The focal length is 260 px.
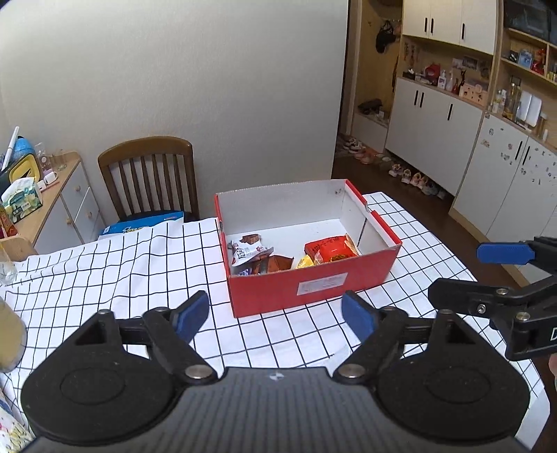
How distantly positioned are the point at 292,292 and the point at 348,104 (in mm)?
3034

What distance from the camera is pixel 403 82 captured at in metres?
1.96

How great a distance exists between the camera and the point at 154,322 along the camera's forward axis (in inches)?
3.33

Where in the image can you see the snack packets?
(281, 263)

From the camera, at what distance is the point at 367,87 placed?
2.62 metres

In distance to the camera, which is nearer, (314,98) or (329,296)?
(329,296)

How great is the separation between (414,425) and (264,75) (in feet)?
3.96

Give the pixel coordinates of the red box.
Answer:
(313, 289)

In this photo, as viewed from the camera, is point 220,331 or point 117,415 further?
point 220,331

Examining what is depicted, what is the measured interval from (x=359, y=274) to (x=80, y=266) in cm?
56.3

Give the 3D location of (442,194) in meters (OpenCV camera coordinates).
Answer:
(1.564, -0.351, 2.055)

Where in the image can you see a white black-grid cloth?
[104, 272]

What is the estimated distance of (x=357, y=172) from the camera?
241.6 cm

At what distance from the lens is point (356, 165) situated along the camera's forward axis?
2532 mm

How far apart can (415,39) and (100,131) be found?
2.60 meters

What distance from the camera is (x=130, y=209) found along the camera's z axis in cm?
111.6

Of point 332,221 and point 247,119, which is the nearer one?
point 332,221

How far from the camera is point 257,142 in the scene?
47.27 inches

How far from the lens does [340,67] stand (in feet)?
3.53

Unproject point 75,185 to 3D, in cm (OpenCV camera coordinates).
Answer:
(-80.4, -19.0, 80.8)
